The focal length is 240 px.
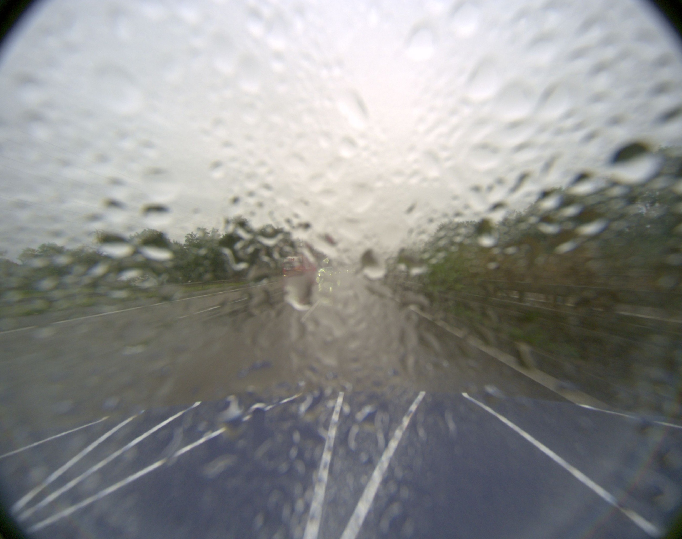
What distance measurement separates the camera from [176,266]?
1543 inches

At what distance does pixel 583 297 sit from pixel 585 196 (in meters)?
39.7

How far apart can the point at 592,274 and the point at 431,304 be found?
19.1 feet

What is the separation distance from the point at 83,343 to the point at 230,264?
51460 mm

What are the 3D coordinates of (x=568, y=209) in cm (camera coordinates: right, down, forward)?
(3026, -831, 3204)

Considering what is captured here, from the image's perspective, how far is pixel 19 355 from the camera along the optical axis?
519 cm

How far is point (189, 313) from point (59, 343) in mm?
4036

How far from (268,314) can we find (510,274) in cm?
806

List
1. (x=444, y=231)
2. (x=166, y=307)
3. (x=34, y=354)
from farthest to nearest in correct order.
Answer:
(x=444, y=231), (x=166, y=307), (x=34, y=354)

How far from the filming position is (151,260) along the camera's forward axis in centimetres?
3841

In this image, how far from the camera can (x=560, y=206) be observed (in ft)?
109

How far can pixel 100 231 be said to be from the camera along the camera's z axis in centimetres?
3036

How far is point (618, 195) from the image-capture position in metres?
26.5

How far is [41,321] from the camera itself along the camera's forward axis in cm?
919

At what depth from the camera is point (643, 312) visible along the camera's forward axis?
9.57ft

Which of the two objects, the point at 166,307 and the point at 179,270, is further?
the point at 179,270

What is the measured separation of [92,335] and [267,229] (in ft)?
203

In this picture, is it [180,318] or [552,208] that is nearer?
[180,318]

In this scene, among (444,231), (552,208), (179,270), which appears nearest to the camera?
(552,208)

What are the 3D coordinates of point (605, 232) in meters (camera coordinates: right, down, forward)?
(30.40, -4.58, 27.66)

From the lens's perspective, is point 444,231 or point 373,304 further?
point 444,231

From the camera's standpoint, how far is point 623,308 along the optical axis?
10.3 feet

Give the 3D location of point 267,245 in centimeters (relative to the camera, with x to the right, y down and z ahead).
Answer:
(-2120, -756, 6793)
